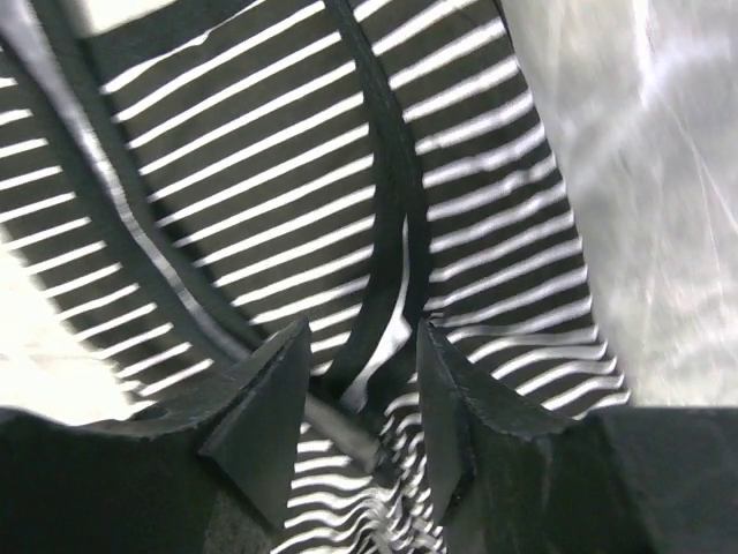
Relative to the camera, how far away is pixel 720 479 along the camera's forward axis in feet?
0.099

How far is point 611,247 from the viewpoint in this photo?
14.7 centimetres

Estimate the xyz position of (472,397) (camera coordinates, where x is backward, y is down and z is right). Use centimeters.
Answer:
(-8.3, 2.3, 1.7)

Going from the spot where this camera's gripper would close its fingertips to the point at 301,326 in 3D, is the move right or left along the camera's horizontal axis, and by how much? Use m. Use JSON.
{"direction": "left", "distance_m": 0.018}

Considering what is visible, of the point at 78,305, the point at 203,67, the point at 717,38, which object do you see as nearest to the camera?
the point at 717,38

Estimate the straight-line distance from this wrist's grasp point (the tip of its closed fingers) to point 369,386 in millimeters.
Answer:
37

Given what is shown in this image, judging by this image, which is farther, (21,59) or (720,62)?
(21,59)

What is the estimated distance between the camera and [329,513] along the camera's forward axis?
208mm

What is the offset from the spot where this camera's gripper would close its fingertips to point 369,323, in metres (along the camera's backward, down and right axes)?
(-0.018, 0.000, 0.002)

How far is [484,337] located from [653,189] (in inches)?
2.82

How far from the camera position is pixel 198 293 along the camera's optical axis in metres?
0.176

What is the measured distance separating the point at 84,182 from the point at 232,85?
70 millimetres

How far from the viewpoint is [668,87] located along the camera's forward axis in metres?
0.127

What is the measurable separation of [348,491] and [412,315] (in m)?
0.092

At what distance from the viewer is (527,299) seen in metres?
0.155

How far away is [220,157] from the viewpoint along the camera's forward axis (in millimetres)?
152

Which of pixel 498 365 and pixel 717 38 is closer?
pixel 717 38

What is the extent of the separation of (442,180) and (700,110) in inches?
2.97

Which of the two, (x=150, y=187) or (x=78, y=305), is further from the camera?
(x=78, y=305)

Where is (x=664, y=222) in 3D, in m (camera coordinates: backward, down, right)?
(-0.141, -0.017, 0.090)

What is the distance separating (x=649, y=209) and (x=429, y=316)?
0.258 ft

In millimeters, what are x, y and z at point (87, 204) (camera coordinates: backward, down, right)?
(-167, -26, -108)

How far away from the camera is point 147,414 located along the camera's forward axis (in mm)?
75

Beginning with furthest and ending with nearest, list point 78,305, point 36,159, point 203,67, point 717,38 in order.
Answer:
1. point 78,305
2. point 36,159
3. point 203,67
4. point 717,38

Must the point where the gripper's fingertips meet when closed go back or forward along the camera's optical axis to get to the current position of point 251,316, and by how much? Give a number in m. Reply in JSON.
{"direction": "forward", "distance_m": 0.026}

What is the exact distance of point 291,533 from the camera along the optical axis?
8.57 inches
